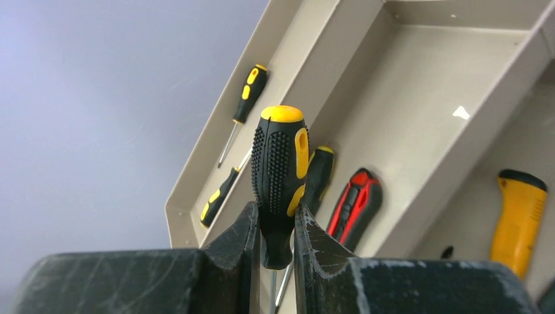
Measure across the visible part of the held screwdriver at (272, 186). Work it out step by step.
Real size ≈ 2.3 cm
Endpoints: (252, 183), (304, 191)
Apparent size = √((304 − 252)² + (191 − 183)²) = 53 px
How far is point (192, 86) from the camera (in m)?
0.551
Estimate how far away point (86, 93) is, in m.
0.483
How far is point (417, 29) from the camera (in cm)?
29.7
